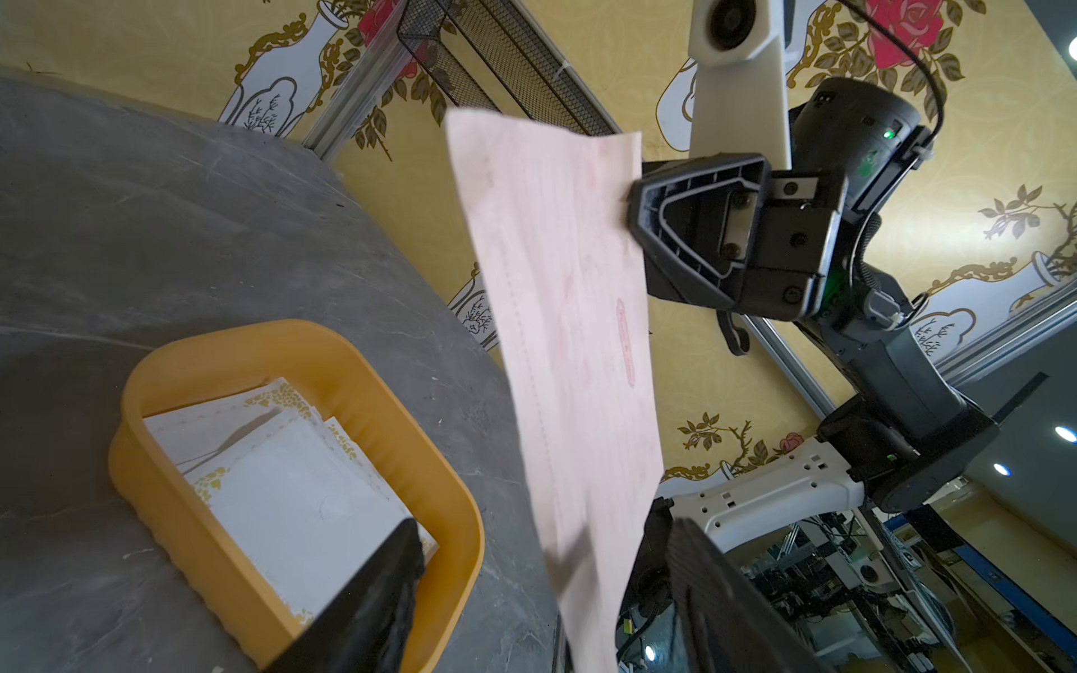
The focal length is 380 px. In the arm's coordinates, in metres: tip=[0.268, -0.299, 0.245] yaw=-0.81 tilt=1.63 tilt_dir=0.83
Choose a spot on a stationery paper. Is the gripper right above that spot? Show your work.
Stationery paper: pixel (544, 183)
Going straight down, the gripper lands at: (541, 538)
Offset right in the picture ≈ -0.056 m
Offset up in the picture ≈ 0.025 m
Picture right, in the arm's axes = (cos(yaw), sin(yaw)) = (cos(-0.81), sin(-0.81)) = (0.689, -0.724)
Picture up, in the arm's axes = (-sin(yaw), cos(yaw)) = (0.724, 0.689)
Move = offset right × picture right + offset up × picture up = -0.056 × (0.689, -0.724) + 0.025 × (0.724, 0.689) = (-0.020, 0.058) m
Goal = tip + move = (0.268, -0.299) + (-0.020, 0.058) = (0.248, -0.241) m
Length of the move = √((-0.020)² + 0.058²) = 0.061 m
Lined up (within 0.02 m)? 0.061 ≥ 0.02, so no
